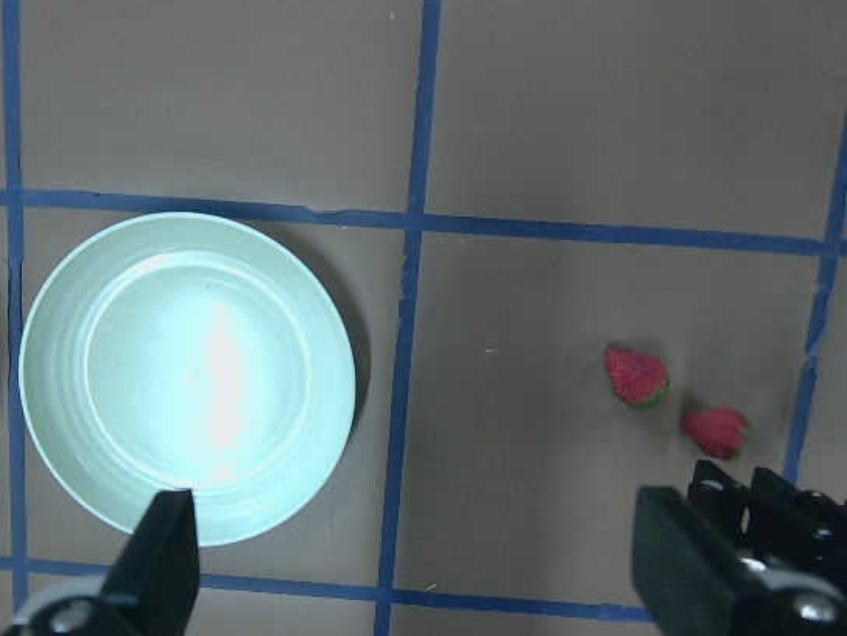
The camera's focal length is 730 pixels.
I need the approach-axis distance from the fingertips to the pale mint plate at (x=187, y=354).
27.4 cm
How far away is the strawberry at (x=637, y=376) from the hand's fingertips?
28.7 cm
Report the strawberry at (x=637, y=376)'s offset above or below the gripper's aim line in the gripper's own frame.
4.0 cm down
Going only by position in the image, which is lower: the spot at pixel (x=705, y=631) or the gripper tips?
the spot at pixel (x=705, y=631)
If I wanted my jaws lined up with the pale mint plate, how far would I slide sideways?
12.2 cm left
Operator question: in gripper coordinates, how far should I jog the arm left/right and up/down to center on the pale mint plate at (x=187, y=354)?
12.2 cm left, then 3.5 cm down
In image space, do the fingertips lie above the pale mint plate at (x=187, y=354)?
no
